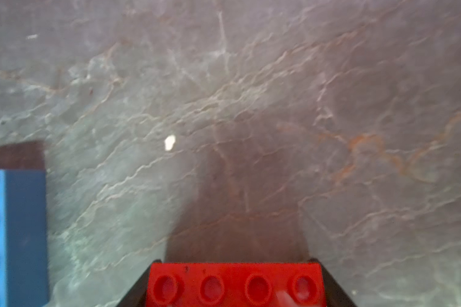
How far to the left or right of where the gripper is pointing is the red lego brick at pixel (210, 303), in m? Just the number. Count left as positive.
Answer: +0.009
